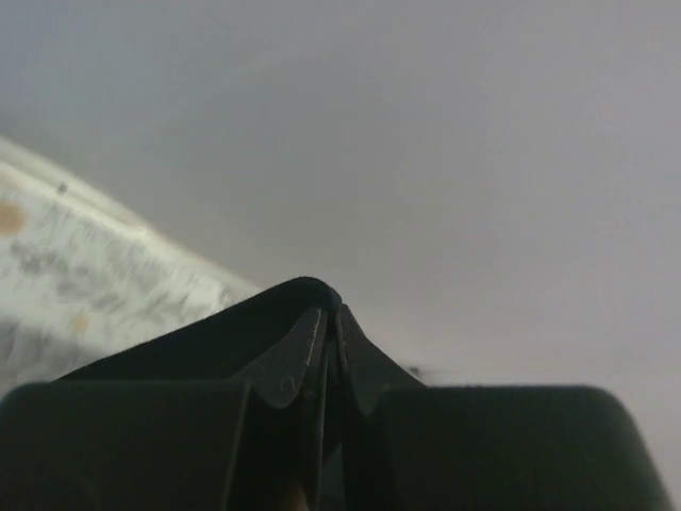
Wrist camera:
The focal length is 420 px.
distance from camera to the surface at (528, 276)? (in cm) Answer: Around 46.3 centimeters.
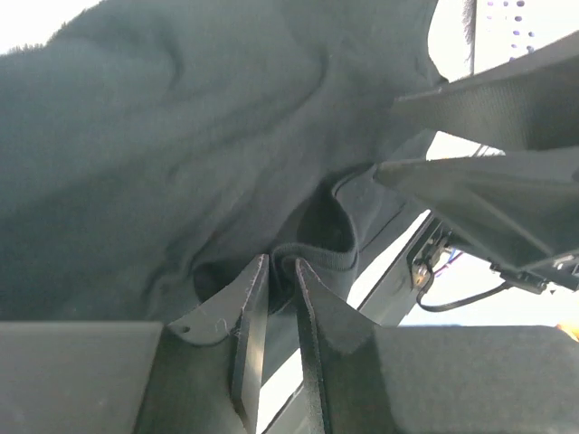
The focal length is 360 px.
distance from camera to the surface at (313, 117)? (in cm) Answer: Around 18.8 centimeters.
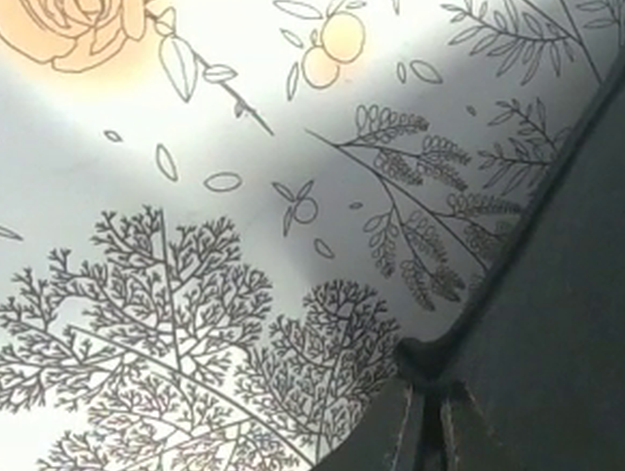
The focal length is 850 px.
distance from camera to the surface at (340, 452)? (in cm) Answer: Around 10.4 centimeters.
